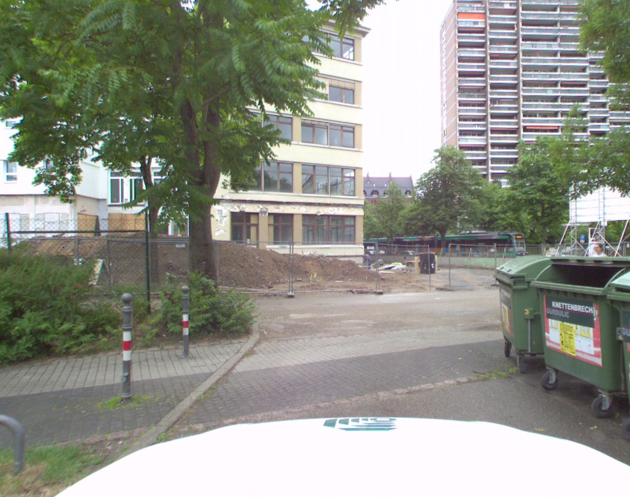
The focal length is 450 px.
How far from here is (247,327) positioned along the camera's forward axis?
870cm

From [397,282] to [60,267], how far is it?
54.5 feet

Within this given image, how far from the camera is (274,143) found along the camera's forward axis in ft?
26.5

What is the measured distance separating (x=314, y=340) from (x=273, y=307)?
17.8 ft

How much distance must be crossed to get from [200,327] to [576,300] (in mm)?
5989

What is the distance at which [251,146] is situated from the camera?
734cm

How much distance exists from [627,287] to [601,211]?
2949 cm

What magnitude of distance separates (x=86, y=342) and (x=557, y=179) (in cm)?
1242

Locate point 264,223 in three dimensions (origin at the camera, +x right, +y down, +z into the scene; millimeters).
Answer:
(-3799, -1935, 35976)

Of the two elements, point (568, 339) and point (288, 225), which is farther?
point (288, 225)

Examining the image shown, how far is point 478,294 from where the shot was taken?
1630 cm

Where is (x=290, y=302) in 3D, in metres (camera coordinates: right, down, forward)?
(-0.71, 1.72, 14.56)

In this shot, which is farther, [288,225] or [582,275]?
[288,225]

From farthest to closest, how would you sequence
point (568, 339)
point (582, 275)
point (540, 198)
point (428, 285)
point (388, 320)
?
point (540, 198) → point (428, 285) → point (388, 320) → point (582, 275) → point (568, 339)

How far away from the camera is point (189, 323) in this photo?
652 centimetres

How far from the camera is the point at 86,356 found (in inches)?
273

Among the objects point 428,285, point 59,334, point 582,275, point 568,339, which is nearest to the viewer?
point 568,339

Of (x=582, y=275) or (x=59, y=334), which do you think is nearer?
(x=582, y=275)

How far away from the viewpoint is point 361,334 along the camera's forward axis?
853 cm

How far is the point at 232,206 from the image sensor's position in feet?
115

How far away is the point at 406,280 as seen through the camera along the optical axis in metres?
23.8

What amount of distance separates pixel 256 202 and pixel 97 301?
2819cm

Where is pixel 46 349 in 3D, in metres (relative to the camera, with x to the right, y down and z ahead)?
(-3.91, 1.47, 6.98)
